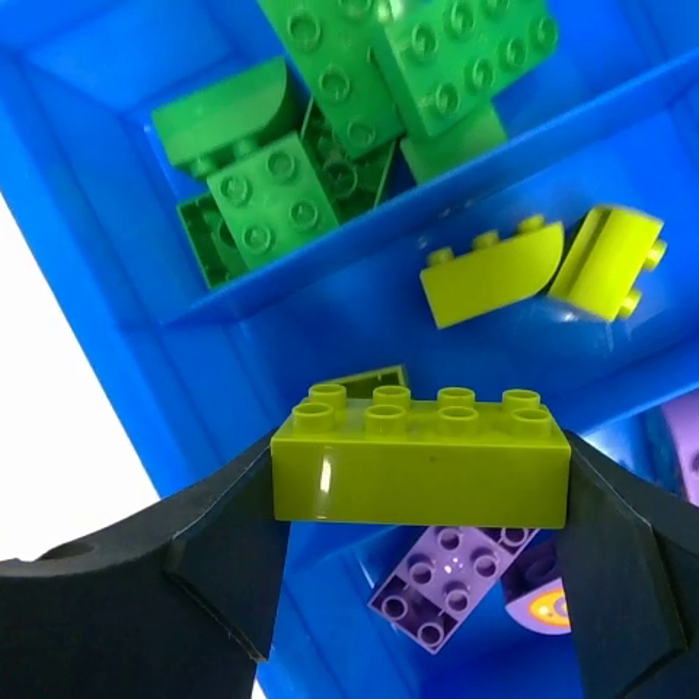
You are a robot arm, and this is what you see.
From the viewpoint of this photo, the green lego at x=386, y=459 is 4.7 inches away.
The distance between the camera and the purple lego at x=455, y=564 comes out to 7.9 inches.
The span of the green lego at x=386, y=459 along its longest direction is 2.4 inches.
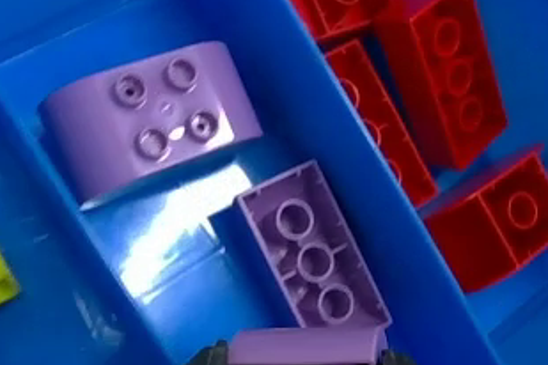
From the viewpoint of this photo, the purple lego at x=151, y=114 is 7.9 inches away.
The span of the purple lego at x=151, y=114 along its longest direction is 2.2 inches.
